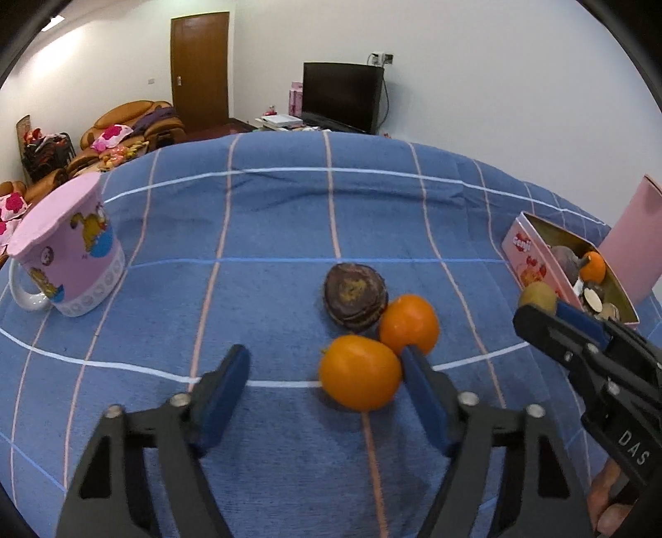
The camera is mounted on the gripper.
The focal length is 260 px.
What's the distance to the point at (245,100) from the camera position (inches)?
Close to 108.2 inches.

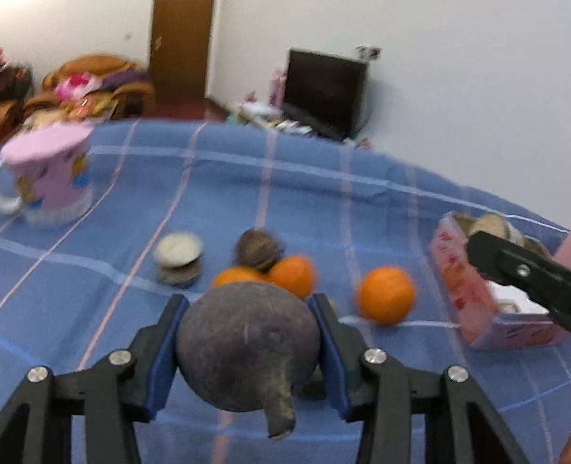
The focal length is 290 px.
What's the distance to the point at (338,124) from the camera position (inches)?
Close to 62.8 inches.

